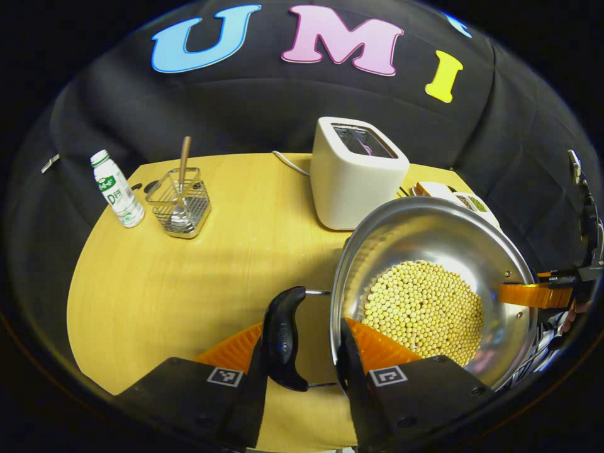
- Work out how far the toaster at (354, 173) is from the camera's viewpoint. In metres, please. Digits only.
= 0.256
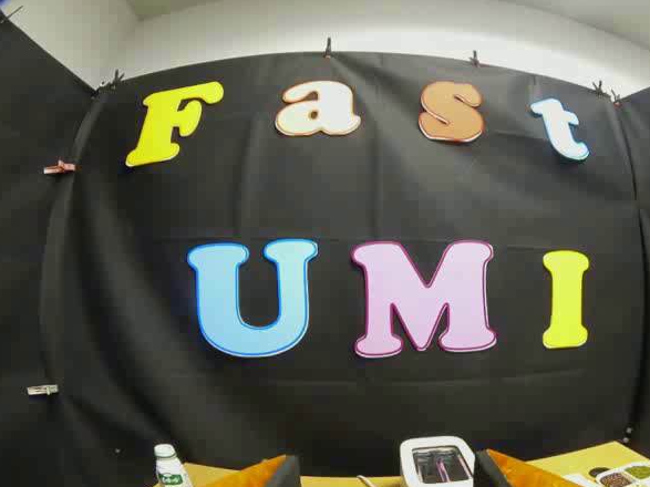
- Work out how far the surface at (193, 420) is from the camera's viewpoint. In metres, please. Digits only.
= 0.774
